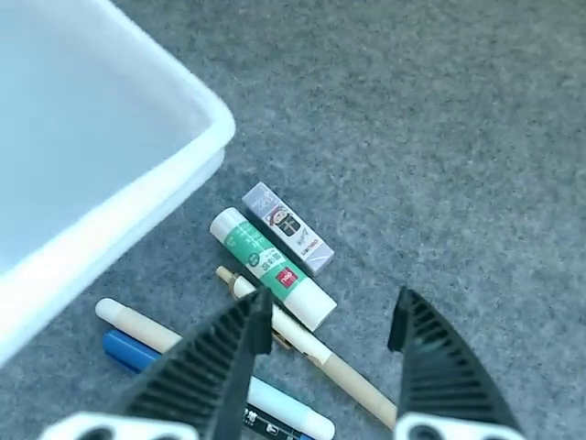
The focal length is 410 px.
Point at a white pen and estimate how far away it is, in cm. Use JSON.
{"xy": [349, 379], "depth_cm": 20.9}
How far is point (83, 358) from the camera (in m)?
0.226
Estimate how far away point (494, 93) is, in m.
0.271
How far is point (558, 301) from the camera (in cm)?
22.7
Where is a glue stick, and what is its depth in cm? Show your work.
Location: (299, 293)
Opposite edges: (219, 215), (324, 318)
Apparent size = sqrt((324 - 219)^2 + (318 - 215)^2) = 147 px
Actual size: about 8.1 cm
Distance = focal length * actual size / apparent size = 410 * 8.1 / 147 = 22.6 cm
